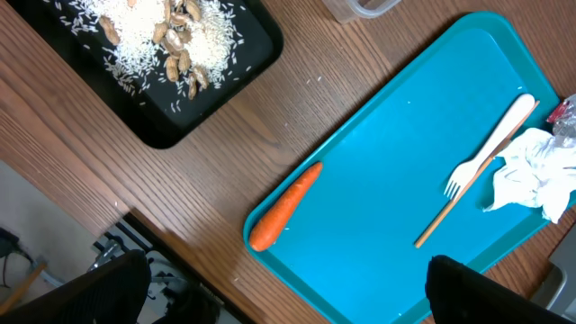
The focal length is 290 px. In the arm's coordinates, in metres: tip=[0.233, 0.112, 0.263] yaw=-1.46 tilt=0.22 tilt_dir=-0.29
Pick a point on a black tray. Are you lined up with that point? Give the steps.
Black tray: pixel (158, 124)
Spot straight below the gripper: (269, 134)
Error right in the image ~ -0.129 m
Error up in the image ~ 0.012 m
Image right, in the arm's axes = (cos(yaw), sin(yaw)) = (cos(-1.46), sin(-1.46)) = (0.111, -0.994)
Image up, in the arm's axes = (-sin(yaw), cos(yaw)) = (0.994, 0.111)
Move = error right * image right + error up * image up = -0.129 * (0.111, -0.994) + 0.012 * (0.994, 0.111) = (-0.002, 0.130) m
Target = tip + move = (0.233, 0.112) + (-0.002, 0.130) = (0.231, 0.242) m
Length of the move = sqrt((-0.002)**2 + 0.130**2) = 0.130 m
Lined up (within 0.02 m)? 0.130 >= 0.02, so no
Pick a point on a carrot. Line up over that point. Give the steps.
Carrot: pixel (271, 225)
Spot straight below the gripper: (269, 134)
Error right in the image ~ 0.001 m
Error up in the image ~ -0.108 m
Image right, in the arm's axes = (cos(yaw), sin(yaw)) = (cos(-1.46), sin(-1.46)) = (0.111, -0.994)
Image up, in the arm's axes = (-sin(yaw), cos(yaw)) = (0.994, 0.111)
Move = error right * image right + error up * image up = 0.001 * (0.111, -0.994) + (-0.108) * (0.994, 0.111) = (-0.107, -0.013) m
Target = tip + move = (0.233, 0.112) + (-0.107, -0.013) = (0.126, 0.099) m
Length of the move = sqrt((-0.107)**2 + (-0.013)**2) = 0.108 m
Lined up to begin with (within 0.02 m)? 0.108 >= 0.02, so no
